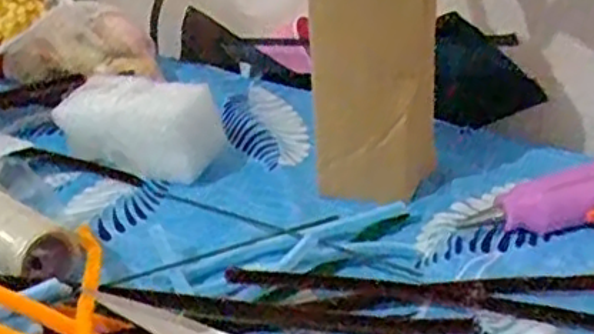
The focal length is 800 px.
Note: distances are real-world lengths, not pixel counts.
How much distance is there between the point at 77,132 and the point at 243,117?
116mm

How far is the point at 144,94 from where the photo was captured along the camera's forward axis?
0.51 meters

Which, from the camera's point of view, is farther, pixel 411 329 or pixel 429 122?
pixel 429 122

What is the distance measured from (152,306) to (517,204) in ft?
0.62

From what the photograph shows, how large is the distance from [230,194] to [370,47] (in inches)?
4.79

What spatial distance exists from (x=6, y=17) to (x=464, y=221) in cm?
43.1

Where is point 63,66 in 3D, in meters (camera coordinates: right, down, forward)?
(-0.185, -0.080, 0.628)

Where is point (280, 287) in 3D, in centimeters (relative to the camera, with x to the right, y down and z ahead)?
(-0.8, 5.6, 37.2)

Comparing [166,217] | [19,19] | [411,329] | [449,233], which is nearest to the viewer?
[411,329]

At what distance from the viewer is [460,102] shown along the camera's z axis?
553 mm

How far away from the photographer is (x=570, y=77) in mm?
512

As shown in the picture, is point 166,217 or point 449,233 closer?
point 449,233

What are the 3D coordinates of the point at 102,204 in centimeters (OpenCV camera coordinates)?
(-11.9, 2.3, 48.8)

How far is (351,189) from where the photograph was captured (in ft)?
1.53

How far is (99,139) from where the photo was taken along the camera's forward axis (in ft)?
1.69

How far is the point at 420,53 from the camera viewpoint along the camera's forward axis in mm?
442

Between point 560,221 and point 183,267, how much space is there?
0.19 meters

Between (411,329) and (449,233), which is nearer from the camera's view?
(411,329)

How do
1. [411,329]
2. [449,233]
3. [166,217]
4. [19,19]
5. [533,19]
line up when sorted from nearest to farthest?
1. [411,329]
2. [449,233]
3. [166,217]
4. [533,19]
5. [19,19]

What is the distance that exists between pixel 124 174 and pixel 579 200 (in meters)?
0.28

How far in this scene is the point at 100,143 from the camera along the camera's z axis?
515 millimetres

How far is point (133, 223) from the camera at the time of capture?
0.47 m

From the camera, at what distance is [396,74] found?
1.436 feet
